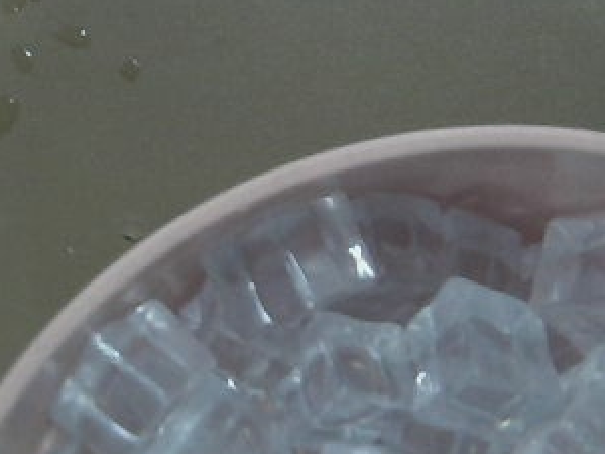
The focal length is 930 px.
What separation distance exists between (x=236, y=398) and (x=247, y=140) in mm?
82

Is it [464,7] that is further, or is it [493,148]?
[464,7]

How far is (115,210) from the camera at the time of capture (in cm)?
24.3

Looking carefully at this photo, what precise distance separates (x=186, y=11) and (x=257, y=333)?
0.098 meters

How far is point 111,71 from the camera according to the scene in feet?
0.788

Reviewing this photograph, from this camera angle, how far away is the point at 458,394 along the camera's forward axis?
0.192 metres

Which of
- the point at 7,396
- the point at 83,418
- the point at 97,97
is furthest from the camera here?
the point at 97,97

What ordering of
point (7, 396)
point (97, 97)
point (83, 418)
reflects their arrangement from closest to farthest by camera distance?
point (7, 396)
point (83, 418)
point (97, 97)

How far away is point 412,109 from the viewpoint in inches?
9.82

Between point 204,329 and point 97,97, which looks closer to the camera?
point 204,329

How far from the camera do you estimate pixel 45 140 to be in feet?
0.786

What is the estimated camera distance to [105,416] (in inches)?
7.05

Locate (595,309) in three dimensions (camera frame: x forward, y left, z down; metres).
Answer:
(0.187, -0.056, 0.016)

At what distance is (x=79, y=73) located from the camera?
239 millimetres

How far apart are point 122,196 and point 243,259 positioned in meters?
0.075

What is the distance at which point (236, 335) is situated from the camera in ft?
0.610

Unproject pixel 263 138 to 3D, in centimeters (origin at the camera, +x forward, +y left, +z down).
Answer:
(24.6, 1.0, -2.3)

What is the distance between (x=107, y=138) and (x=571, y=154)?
0.128 metres

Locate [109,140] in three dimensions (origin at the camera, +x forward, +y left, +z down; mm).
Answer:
(241, 51, -23)

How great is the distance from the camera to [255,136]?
0.246m

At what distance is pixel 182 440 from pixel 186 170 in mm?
85

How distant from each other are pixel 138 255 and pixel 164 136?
0.101 m

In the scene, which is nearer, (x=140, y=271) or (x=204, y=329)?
(x=140, y=271)
